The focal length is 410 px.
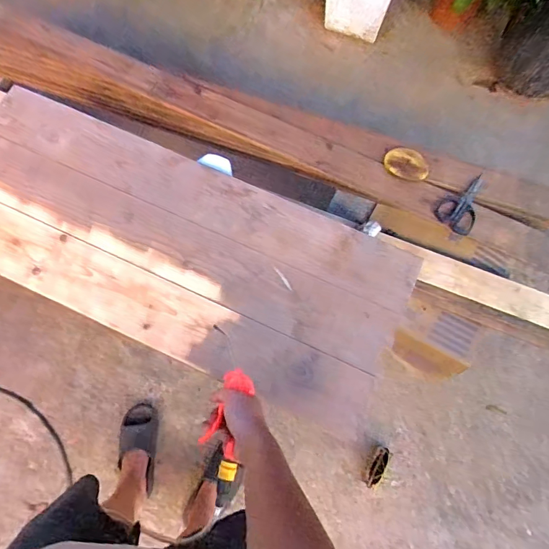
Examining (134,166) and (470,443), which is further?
(470,443)

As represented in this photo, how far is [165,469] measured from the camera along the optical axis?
50.80 inches

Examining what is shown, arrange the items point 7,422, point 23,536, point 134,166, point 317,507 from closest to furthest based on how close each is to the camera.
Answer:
point 23,536, point 134,166, point 317,507, point 7,422

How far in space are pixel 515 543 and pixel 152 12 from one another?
223.4cm

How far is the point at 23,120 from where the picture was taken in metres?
0.848

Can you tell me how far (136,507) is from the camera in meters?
1.167

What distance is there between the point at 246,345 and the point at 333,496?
2.513 ft

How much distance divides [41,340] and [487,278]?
131.2 centimetres

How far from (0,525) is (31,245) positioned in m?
0.954

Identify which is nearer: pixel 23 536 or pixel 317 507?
pixel 23 536

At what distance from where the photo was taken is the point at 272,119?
937mm

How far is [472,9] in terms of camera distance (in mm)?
1709

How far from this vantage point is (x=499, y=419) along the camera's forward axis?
1350 millimetres

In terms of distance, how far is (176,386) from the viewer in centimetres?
136.8

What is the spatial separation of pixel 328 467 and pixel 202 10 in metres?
1.909

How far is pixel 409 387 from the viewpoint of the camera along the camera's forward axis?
4.298ft

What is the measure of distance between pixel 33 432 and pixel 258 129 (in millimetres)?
1155

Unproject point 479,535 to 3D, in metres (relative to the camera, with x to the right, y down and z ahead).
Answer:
(0.612, 0.781, 1.240)

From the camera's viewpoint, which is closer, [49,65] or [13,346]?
[49,65]

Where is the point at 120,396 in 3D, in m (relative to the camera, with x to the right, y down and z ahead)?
(-0.500, 0.398, 1.347)

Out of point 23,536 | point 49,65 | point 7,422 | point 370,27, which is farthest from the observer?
point 370,27

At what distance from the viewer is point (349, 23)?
1.820 metres

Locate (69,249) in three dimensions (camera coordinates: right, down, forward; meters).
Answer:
(-0.385, -0.047, 0.778)
